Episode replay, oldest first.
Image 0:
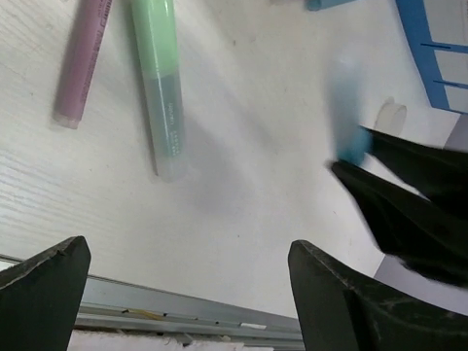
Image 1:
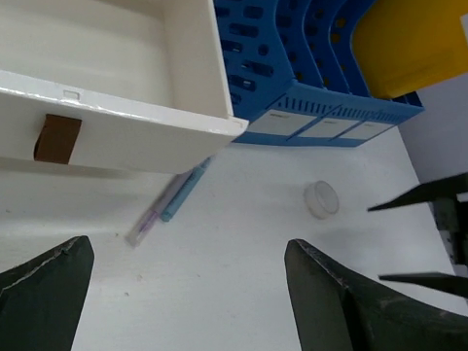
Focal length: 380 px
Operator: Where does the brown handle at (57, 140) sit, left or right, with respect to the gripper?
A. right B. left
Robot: B.
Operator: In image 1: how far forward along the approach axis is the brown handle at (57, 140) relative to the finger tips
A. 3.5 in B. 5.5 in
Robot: A.
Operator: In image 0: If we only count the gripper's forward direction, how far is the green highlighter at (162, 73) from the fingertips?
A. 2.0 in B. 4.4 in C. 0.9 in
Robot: B.
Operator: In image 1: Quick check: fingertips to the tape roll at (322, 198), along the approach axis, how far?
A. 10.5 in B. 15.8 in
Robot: A.
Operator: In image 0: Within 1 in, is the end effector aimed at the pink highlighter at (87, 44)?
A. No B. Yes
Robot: A.
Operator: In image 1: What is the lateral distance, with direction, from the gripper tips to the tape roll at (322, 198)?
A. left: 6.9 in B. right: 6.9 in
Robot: B.
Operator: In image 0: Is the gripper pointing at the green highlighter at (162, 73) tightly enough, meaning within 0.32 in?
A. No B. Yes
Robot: A.
